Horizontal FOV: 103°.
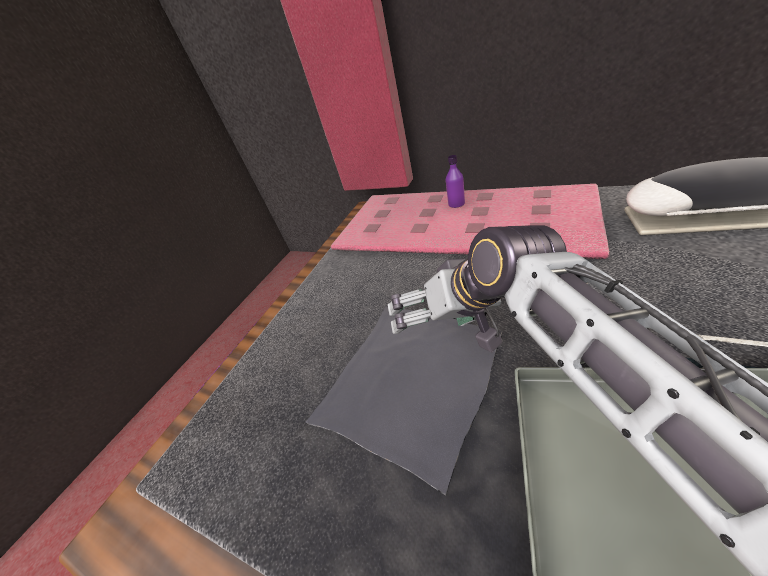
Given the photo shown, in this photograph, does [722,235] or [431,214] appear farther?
[431,214]

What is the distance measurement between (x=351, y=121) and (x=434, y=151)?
1.435 feet

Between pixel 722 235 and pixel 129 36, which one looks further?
pixel 129 36

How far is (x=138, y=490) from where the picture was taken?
0.537 m

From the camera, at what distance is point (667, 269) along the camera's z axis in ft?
2.033

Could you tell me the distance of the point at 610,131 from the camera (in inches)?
49.66

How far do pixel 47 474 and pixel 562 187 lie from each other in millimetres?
2307

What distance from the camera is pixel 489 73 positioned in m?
1.279

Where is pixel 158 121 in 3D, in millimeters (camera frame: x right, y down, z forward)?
(-1179, -870, 1614)

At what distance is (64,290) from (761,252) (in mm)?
2244

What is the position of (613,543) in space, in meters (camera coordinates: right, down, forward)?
(0.242, 0.270, 0.326)

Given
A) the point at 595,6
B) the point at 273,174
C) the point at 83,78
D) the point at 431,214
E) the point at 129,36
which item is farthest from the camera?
the point at 273,174

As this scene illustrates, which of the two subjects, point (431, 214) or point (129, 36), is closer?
point (431, 214)

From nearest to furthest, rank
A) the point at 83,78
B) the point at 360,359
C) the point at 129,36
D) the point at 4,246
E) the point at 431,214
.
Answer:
1. the point at 360,359
2. the point at 431,214
3. the point at 4,246
4. the point at 83,78
5. the point at 129,36

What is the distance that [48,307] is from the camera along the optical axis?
4.264 feet

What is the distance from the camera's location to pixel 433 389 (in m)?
0.541

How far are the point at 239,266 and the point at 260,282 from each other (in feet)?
0.722

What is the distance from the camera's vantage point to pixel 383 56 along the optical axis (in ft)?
4.172

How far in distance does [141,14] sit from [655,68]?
225.9 centimetres

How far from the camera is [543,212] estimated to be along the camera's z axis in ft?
2.709

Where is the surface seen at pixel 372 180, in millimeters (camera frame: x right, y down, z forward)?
(-62, -583, 1676)

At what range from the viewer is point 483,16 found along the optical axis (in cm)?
116.8

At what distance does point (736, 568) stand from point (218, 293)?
7.315ft
